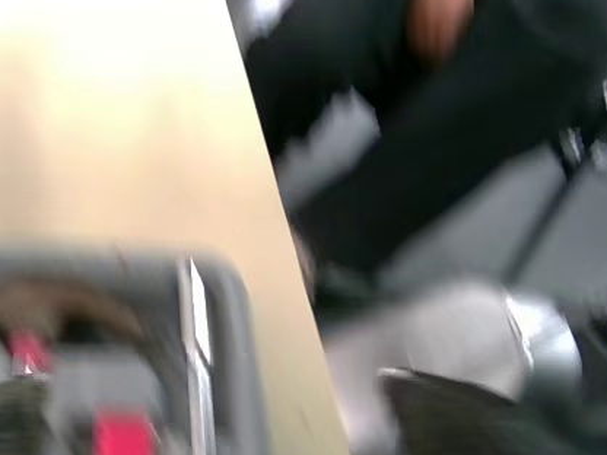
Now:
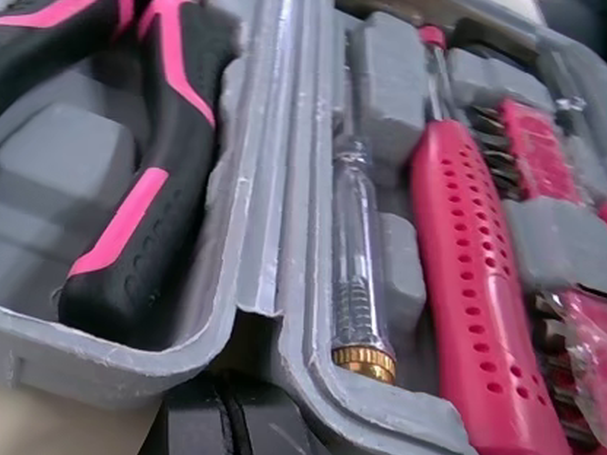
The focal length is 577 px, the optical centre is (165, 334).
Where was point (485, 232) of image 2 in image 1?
out of view
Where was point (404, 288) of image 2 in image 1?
out of view
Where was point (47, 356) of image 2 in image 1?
out of view
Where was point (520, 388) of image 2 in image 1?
out of view
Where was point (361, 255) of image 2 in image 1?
out of view
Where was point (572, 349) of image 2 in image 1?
out of view
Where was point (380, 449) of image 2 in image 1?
out of view
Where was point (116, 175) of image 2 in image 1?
out of view
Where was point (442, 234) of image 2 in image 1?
out of view
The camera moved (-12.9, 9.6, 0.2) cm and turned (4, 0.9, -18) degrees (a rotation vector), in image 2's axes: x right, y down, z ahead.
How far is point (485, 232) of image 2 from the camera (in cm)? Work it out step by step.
Match in image 1: out of view, so can't triangulate
Estimated depth ≈ 12.1 cm
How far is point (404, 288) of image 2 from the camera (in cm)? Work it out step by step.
Match in image 1: out of view, so can't triangulate
Estimated depth ≈ 11.1 cm
